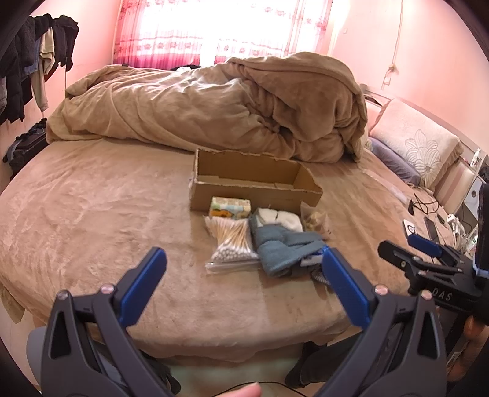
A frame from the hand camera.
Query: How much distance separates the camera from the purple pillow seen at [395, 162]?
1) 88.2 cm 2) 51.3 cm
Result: 1
